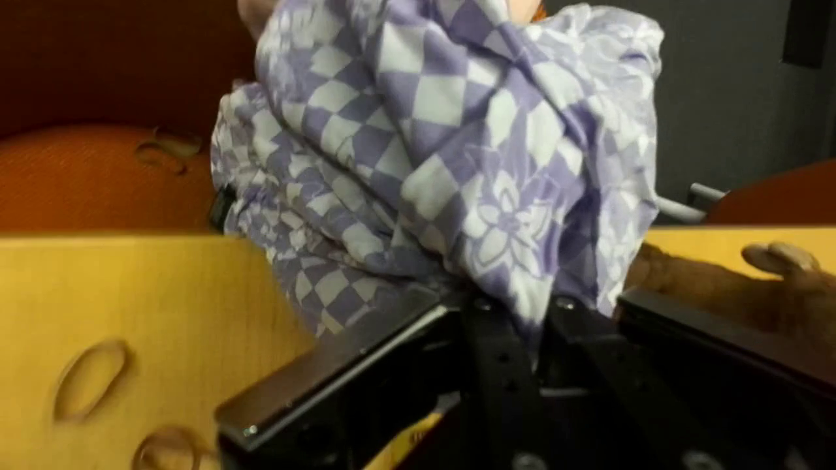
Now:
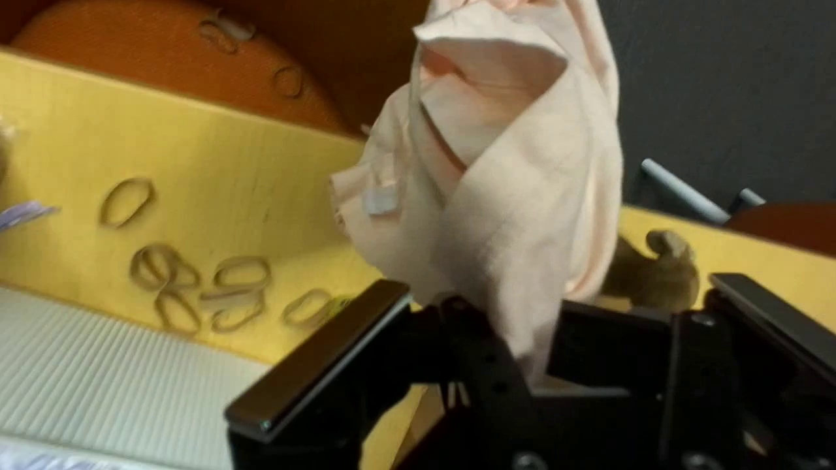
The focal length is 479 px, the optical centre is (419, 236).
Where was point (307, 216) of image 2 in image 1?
hidden
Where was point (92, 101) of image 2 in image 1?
[29, 267]
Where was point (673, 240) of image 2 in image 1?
[792, 252]
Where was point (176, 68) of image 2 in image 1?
[117, 204]
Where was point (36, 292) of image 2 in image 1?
out of view
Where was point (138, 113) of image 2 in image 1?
[97, 266]
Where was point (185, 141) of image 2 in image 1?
[166, 288]
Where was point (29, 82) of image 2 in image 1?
out of view
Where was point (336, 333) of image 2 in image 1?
on the gripper
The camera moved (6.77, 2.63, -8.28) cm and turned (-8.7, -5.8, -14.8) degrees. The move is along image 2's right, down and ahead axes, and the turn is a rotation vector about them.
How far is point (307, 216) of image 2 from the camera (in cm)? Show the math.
In image 1: hidden, so can't triangulate
Depth ≈ 42.2 cm
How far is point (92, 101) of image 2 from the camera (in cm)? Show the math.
In image 1: (29, 267)
Lens distortion: small
With the camera's turn undone = (29, 267) rotated by (8.7, 5.8, 14.8) degrees = (111, 106)
Disparity in x = 111 − 92 = 19 px
Pixels from centre = 111 − 419 = -308 px
Depth = (focal length × move right − pixels from centre × move ahead) ÷ disparity = (479 × 6.77 − (-308) × (-8.28)) ÷ 19 = (3242.83 − 2550.24) ÷ 19 = 692.59 ÷ 19 = 36.5 cm
